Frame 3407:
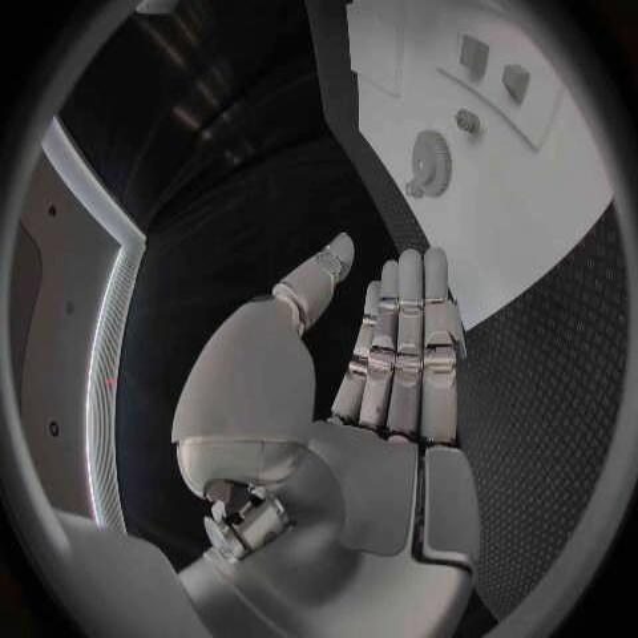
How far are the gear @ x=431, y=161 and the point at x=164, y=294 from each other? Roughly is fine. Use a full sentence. The distance separating the gear @ x=431, y=161 and the point at x=164, y=294 is roughly 147 cm.
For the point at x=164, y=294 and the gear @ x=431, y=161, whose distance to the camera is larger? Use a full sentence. Out of the point at x=164, y=294 and the gear @ x=431, y=161, the one further from the camera is the point at x=164, y=294.
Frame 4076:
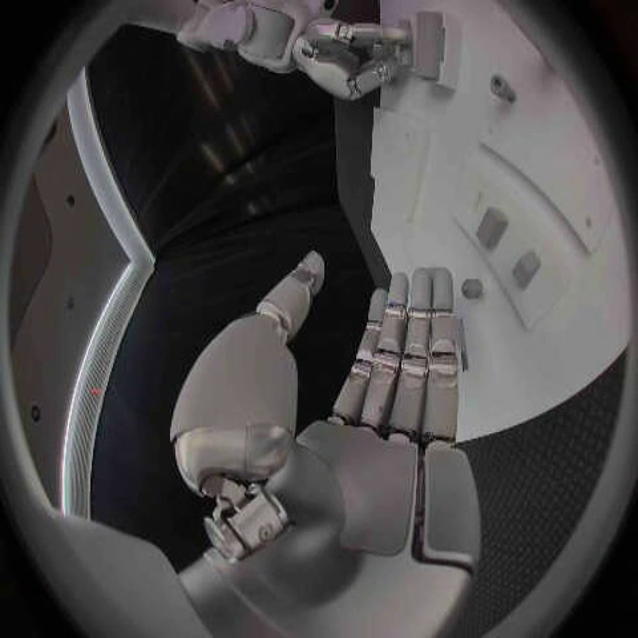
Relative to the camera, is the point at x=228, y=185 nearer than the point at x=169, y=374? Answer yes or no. No
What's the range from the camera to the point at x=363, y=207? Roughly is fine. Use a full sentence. The point at x=363, y=207 sits 41 cm from the camera.
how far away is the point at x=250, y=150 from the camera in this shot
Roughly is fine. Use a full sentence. In this image, the depth of the point at x=250, y=150 is roughly 101 cm.
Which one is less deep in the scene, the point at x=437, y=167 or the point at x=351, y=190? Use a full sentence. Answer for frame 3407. Checking the point at x=437, y=167 against the point at x=351, y=190, the one with less depth is the point at x=437, y=167.
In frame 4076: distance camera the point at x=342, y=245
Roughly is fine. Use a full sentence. From the lens, the point at x=342, y=245 is about 119 cm away.
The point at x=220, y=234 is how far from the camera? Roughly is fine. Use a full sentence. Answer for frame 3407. The point at x=220, y=234 sits 101 cm from the camera.
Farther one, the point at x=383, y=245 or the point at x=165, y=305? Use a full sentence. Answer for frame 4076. Of the point at x=383, y=245 and the point at x=165, y=305, the more distant from the viewpoint is the point at x=165, y=305.
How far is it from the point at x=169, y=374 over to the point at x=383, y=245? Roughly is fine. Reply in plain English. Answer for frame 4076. Straight-line distance, the point at x=169, y=374 to the point at x=383, y=245: 121 cm.
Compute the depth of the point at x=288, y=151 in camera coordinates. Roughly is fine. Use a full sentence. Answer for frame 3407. The depth of the point at x=288, y=151 is 113 cm.
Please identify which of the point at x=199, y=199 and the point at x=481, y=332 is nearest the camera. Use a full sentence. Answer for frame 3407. Comparing the point at x=199, y=199 and the point at x=481, y=332, the smaller distance from the camera belongs to the point at x=481, y=332.
